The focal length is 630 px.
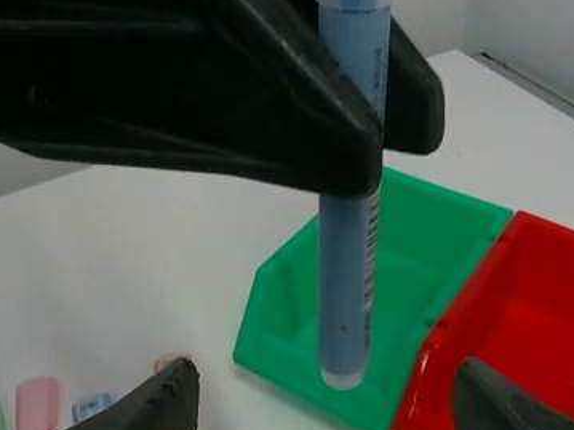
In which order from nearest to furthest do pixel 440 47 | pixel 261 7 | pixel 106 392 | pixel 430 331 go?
pixel 261 7, pixel 430 331, pixel 106 392, pixel 440 47

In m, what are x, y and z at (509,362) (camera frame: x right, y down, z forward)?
(0.153, 0.101, 0.416)

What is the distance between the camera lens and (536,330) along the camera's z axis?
43.5cm

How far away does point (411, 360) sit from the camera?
349 millimetres

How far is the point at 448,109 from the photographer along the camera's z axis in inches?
27.61

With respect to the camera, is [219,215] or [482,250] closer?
[482,250]

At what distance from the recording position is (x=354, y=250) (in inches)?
4.39

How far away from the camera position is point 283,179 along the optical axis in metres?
0.107

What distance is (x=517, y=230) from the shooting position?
0.406m

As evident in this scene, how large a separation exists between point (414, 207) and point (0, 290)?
348mm

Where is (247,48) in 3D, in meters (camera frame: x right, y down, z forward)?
(-0.006, -0.025, 0.100)

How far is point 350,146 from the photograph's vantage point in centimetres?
9.6

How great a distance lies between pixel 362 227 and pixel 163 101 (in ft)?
0.136

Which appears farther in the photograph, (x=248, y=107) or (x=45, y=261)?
(x=45, y=261)

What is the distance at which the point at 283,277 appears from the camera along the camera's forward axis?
42.6cm

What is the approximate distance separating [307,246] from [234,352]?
0.088 m

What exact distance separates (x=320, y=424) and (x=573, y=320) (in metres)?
0.196

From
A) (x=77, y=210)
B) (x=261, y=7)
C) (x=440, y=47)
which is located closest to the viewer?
(x=261, y=7)

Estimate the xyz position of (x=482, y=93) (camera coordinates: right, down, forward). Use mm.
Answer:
(224, -139, 722)

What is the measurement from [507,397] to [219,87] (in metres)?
0.075

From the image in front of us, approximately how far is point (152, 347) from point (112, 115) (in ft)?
1.210

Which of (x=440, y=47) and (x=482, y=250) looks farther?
(x=440, y=47)

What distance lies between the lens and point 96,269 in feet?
1.789
